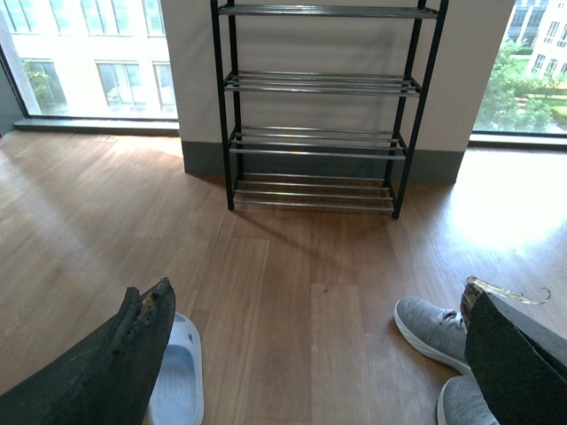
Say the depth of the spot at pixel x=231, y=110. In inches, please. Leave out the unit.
43.9
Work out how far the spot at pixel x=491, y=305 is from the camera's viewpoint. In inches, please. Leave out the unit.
3.5
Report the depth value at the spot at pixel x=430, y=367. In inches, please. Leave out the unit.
24.6
